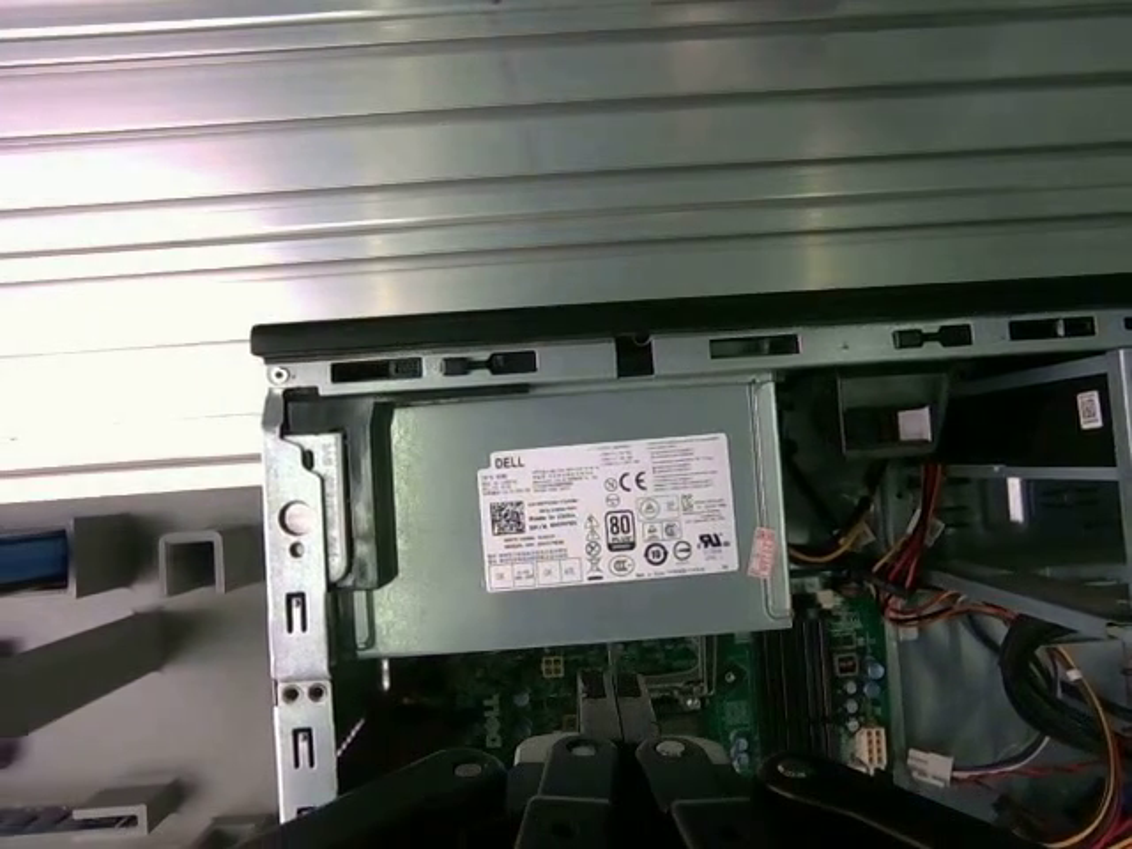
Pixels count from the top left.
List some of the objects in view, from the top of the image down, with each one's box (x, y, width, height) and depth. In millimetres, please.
1. silver power supply unit: [269, 340, 522, 316], 215 mm
2. metal drive bay: [478, 433, 261, 160], 215 mm
3. green circuit board: [394, 596, 496, 177], 348 mm
4. white cable connector: [907, 748, 46, 41], 352 mm

